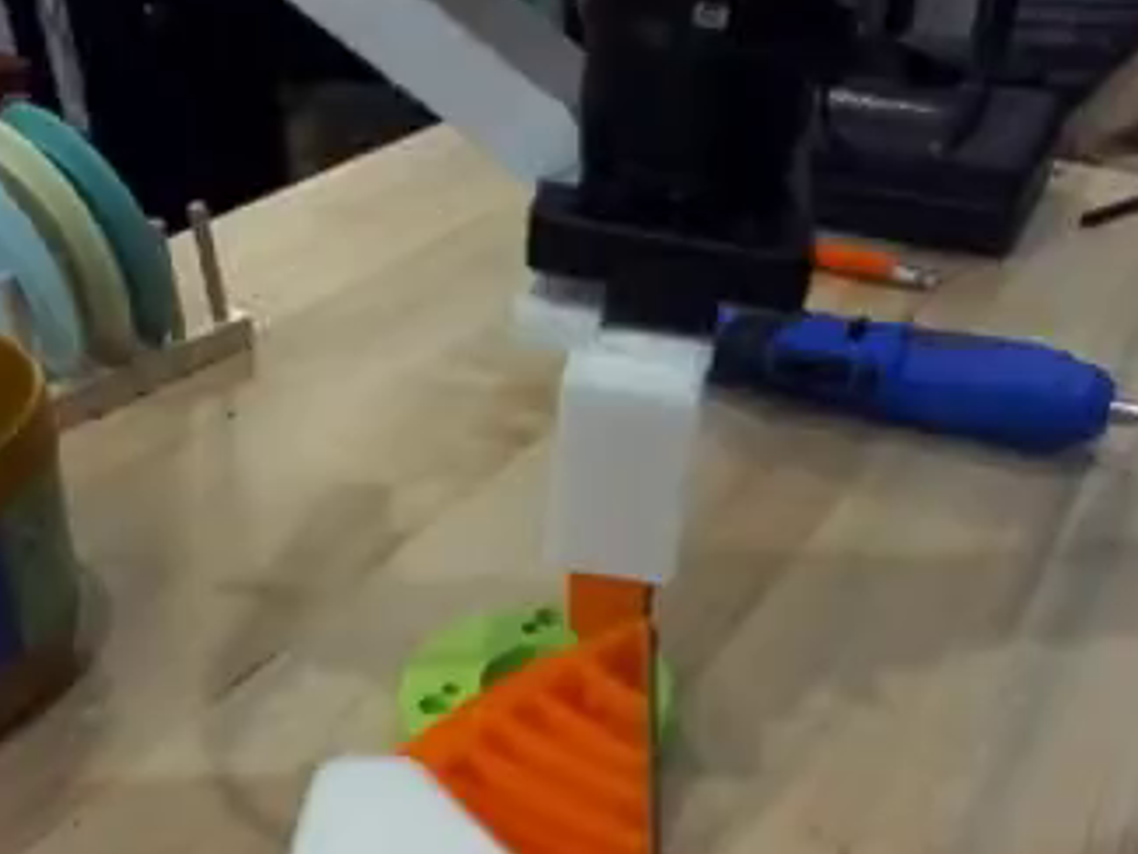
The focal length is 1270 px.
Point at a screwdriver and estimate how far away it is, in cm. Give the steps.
Position in the image: (1006, 393)
Opposite edges: (930, 432), (950, 333)
Size in the image = √((950 - 930)² + (432 - 333)²) = 101 px
True size ≈ 4.6 cm
Depth = focal length × true size / size in the image = 1270 × 4.6 / 101 = 57.8 cm
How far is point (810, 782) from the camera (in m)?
0.406
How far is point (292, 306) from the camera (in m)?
0.698
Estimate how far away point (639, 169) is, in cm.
29.3
